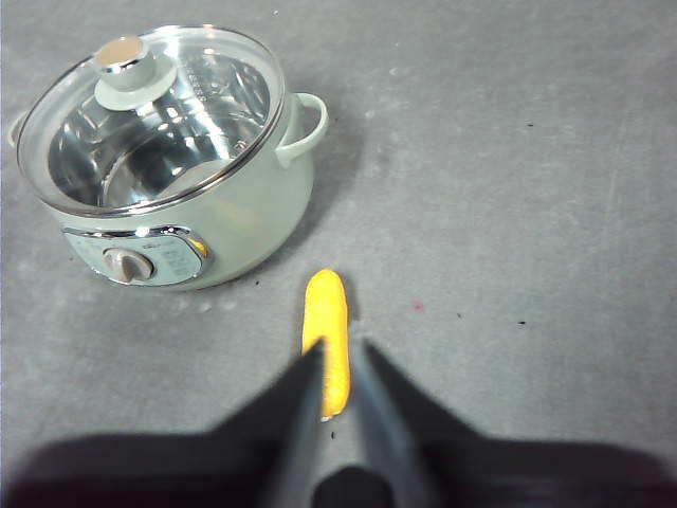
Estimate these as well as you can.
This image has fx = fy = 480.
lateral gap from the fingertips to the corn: Left by 1.7 cm.
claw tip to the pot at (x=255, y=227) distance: 29.3 cm.
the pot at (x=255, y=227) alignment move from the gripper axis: Left by 7.8 cm / down by 5.6 cm.
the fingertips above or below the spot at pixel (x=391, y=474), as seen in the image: Above.
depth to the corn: 39.6 cm.
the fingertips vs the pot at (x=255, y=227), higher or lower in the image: Lower.
